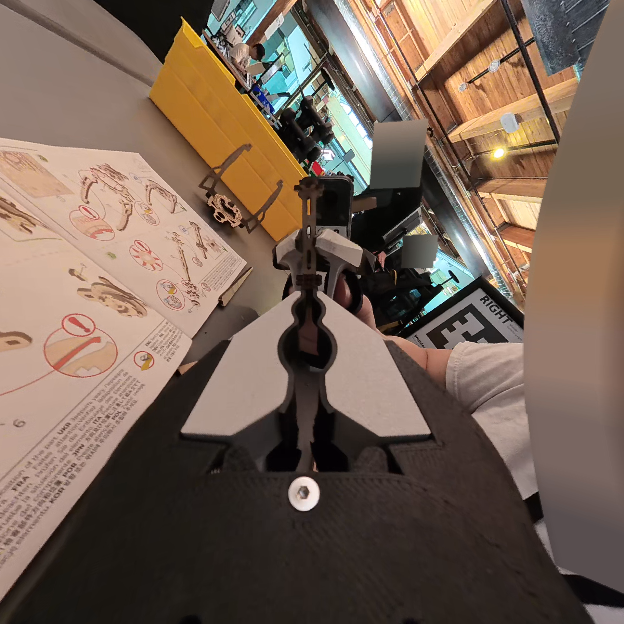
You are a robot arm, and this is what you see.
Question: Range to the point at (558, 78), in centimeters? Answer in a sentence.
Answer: The point at (558, 78) is at a depth of 278.2 centimeters.

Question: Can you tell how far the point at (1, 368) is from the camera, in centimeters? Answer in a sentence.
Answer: The point at (1, 368) is at a depth of 8.2 centimeters.

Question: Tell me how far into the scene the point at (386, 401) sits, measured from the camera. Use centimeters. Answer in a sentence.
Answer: From the lens, the point at (386, 401) is about 7.2 centimeters away.

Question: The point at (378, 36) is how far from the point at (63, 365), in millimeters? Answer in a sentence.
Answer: The distance of the point at (63, 365) from the point at (378, 36) is about 6539 millimeters.

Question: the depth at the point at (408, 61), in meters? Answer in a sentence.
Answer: Looking through the camera, the point at (408, 61) is about 4.708 meters away.

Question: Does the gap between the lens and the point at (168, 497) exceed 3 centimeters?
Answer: yes

